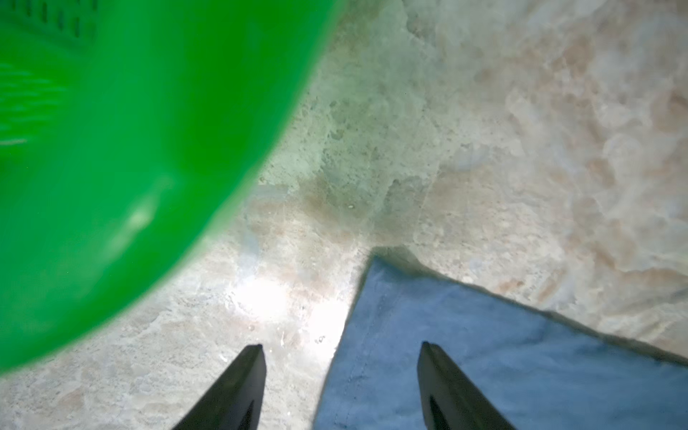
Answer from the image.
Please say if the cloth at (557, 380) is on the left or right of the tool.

Right.

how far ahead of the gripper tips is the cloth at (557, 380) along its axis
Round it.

2 centimetres.

